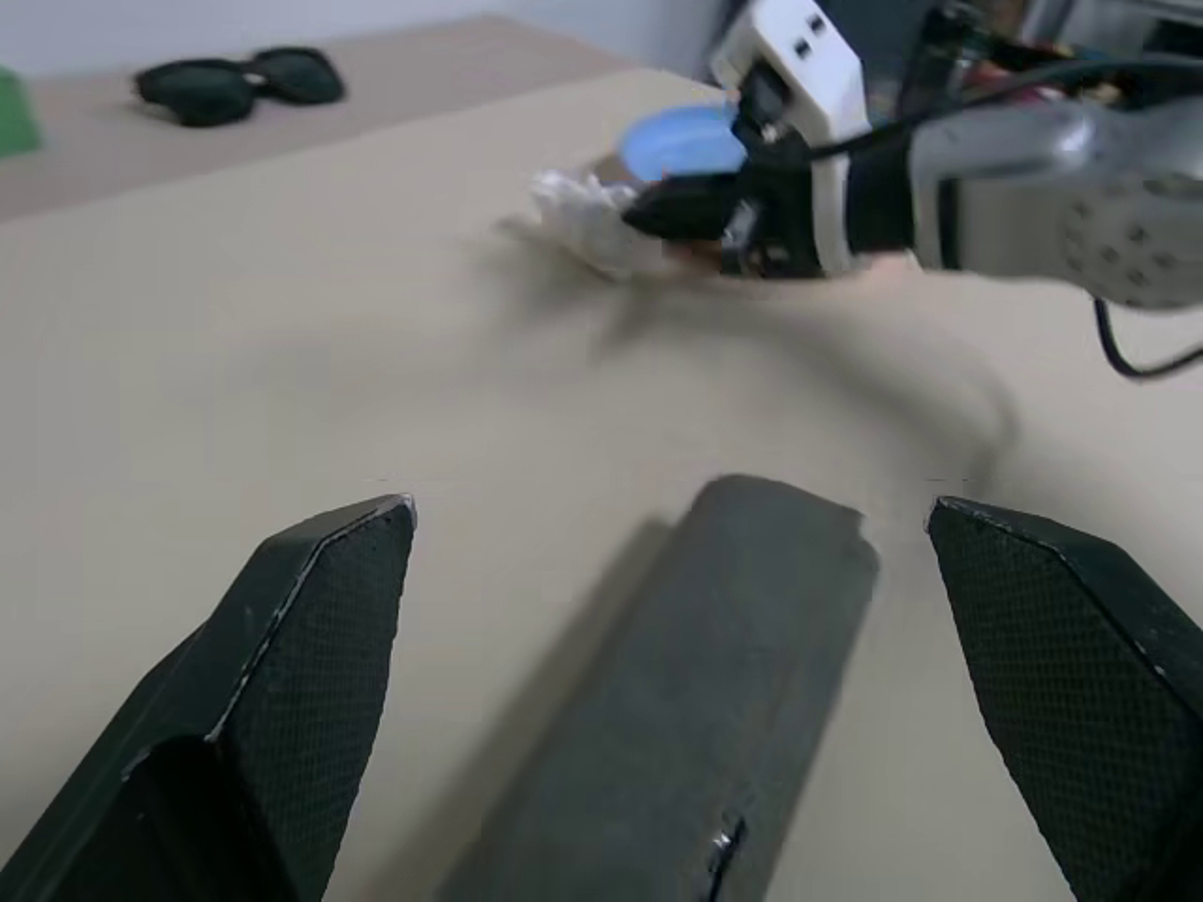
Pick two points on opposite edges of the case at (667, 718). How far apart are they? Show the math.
Actual size ~ 5.6 cm
Endpoints: (588, 667), (795, 803)
Size in the image = sqrt((795 - 588)**2 + (803 - 667)**2) = 248 px
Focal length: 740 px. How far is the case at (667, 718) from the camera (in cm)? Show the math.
Depth = focal length * actual size / size in the image = 740 * 5.6 / 248 = 16.7 cm
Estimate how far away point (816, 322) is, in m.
0.380
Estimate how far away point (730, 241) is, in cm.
30.7
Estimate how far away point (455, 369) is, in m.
0.311
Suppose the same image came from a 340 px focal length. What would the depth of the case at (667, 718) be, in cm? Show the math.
Depth = focal length * actual size / size in the image = 340 * 5.6 / 248 = 7.7 cm
